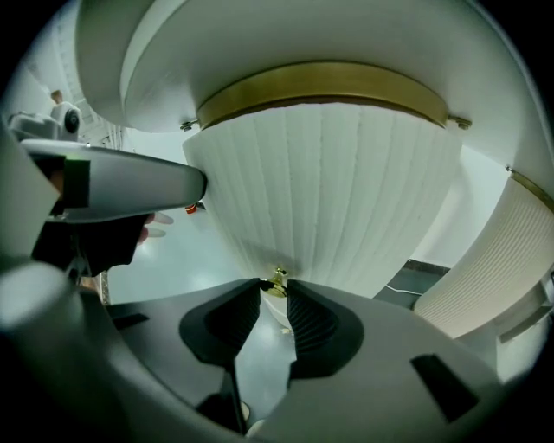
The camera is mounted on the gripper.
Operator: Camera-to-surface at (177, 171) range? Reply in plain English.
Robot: It's 0.074 m away.
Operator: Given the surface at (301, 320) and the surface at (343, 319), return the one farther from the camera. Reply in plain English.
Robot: It's the surface at (301, 320).
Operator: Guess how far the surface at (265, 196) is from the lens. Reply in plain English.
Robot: 0.082 m from the camera.
